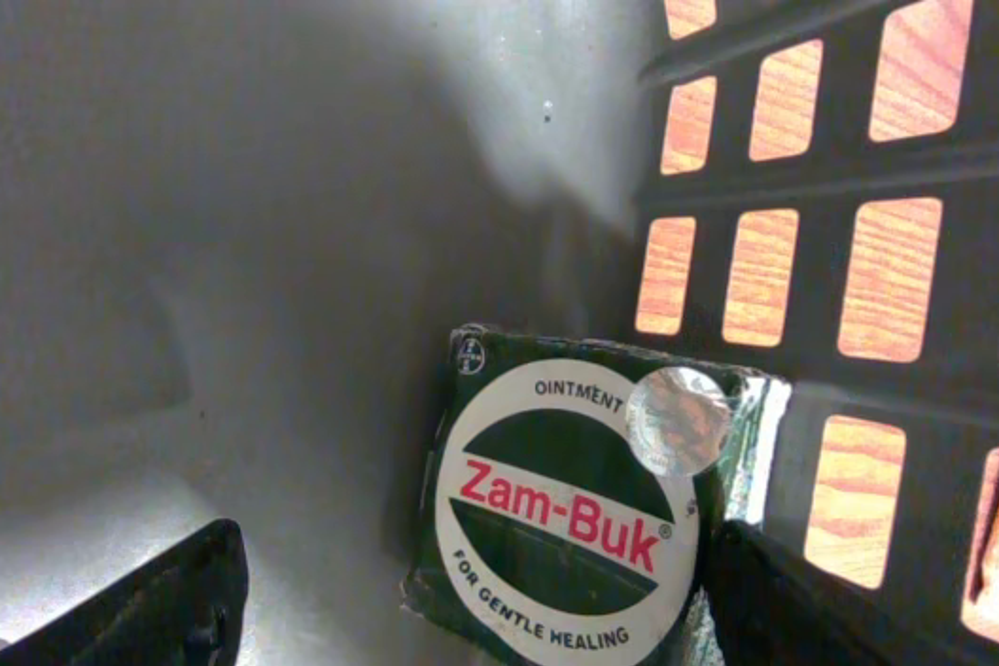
<question>Within 0.05 metres, is the end effector aimed at the green packet?</question>
<answer>Yes.</answer>
<question>From the tips of the fingers, how far forward along the approach axis is the green packet? Use meters. No need to be exact. Just the number.</question>
<answer>0.01</answer>
